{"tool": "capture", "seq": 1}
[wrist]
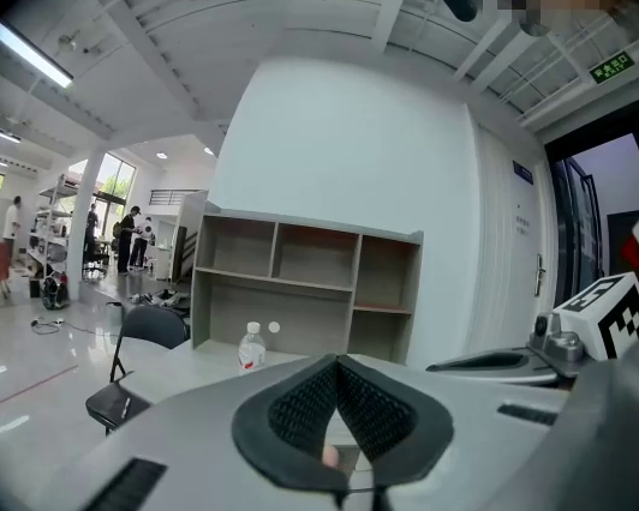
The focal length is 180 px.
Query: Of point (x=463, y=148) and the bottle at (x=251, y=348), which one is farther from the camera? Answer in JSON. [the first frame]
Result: {"value": "point (x=463, y=148)"}
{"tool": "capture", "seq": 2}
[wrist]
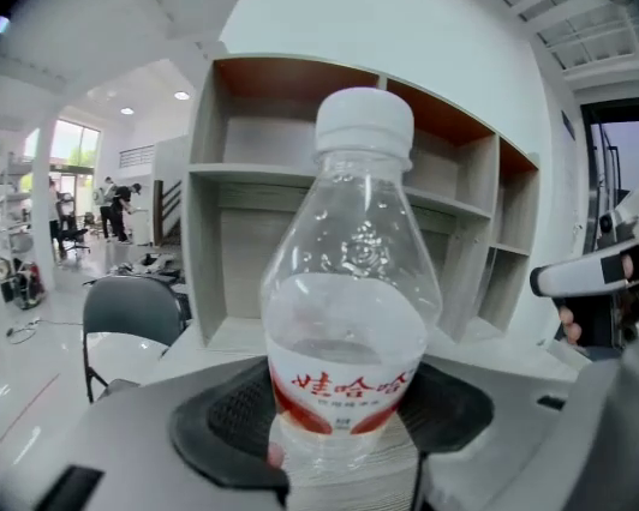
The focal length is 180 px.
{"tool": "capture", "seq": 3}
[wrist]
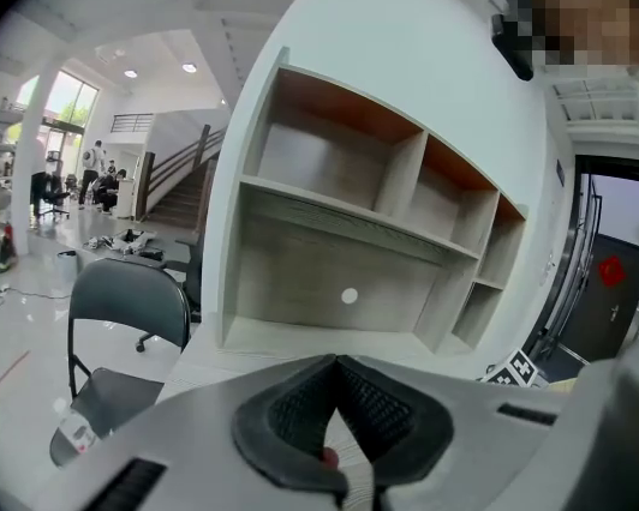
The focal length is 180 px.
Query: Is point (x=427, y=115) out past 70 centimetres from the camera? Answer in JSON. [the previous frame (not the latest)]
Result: {"value": false}
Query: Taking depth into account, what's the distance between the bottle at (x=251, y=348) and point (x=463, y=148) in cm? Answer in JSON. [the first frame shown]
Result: {"value_cm": 145.2}
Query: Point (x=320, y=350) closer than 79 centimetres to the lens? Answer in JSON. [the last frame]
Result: {"value": true}
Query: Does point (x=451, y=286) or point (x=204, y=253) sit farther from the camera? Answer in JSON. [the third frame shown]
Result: {"value": "point (x=451, y=286)"}
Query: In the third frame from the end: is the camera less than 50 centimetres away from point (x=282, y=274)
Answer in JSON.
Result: {"value": false}
